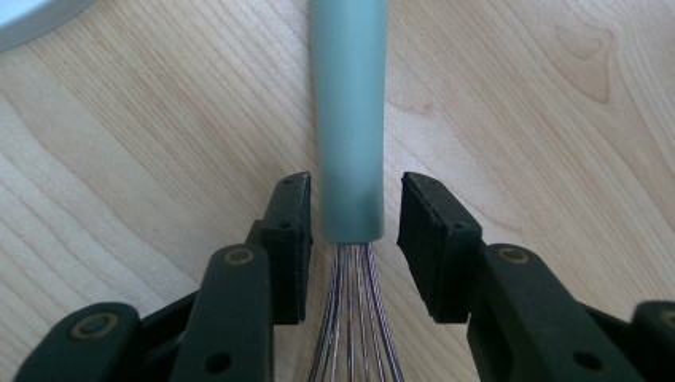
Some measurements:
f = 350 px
<question>Depth to the table at column 516, row 96, please.
A) 135 mm
B) 569 mm
C) 277 mm</question>
<answer>A</answer>
<question>Is the whisk at column 347, row 120 nearer than 41 mm to the camera or not?
A) No
B) Yes</question>
<answer>A</answer>
<question>In this picture, how far from the camera is the point at column 499, row 257?
A) 70 mm
B) 142 mm</question>
<answer>A</answer>
<question>What's the camera's distance to the point at column 358, row 174?
A) 33 mm
B) 94 mm
C) 55 mm</question>
<answer>B</answer>
<question>What's the range from the camera to the point at column 398, row 109?
A) 262 mm
B) 64 mm
C) 130 mm</question>
<answer>C</answer>
<question>The point at column 333, row 56 further away than the point at column 495, row 81?
A) Yes
B) No</question>
<answer>B</answer>
<question>In three-dimensional space, how far apart are the whisk at column 347, row 120 and the table at column 516, row 96?
A) 45 mm
B) 82 mm</question>
<answer>B</answer>
